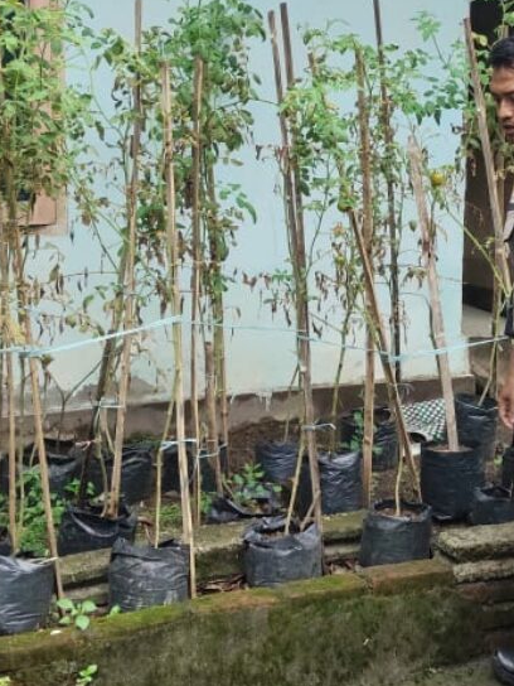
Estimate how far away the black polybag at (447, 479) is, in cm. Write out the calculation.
Endpoints: (443, 446), (443, 522)
Physical size ≈ 27.1 cm
Apparent size = 522 − 446 = 76 px
Focal length ≈ 1180 px
Depth = focal length × physical size ÷ apparent size = 1180 × 27.1 ÷ 76 = 420.8 cm
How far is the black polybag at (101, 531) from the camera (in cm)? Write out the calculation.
Endpoints: (57, 531), (135, 531)
Physical size ≈ 24.7 cm
Apparent size = 135 − 57 = 78 px
Depth = focal length × physical size ÷ apparent size = 1180 × 24.7 ÷ 78 = 373.7 cm
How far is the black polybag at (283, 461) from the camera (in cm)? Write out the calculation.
Endpoints: (255, 459), (305, 459)
Physical size ≈ 19.4 cm
Apparent size = 305 − 255 = 50 px
Depth = focal length × physical size ÷ apparent size = 1180 × 19.4 ÷ 50 = 457.8 cm
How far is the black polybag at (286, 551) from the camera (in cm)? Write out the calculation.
Endpoints: (240, 555), (323, 555)
Physical size ≈ 25.2 cm
Apparent size = 323 − 240 = 83 px
Depth = focal length × physical size ÷ apparent size = 1180 × 25.2 ÷ 83 = 358.3 cm
